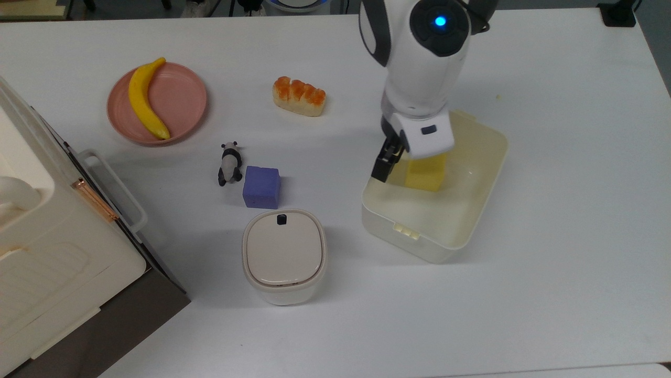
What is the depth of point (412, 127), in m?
0.631
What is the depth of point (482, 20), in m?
0.606
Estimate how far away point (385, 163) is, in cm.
72.7
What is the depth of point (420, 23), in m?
0.515
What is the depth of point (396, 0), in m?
0.555
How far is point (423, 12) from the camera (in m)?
0.518
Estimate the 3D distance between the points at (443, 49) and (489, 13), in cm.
13.9
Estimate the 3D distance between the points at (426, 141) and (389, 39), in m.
0.146
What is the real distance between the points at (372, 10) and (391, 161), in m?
0.234
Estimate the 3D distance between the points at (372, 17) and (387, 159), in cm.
22.5
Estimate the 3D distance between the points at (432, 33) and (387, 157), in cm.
24.8
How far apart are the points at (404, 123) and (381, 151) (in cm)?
14.0
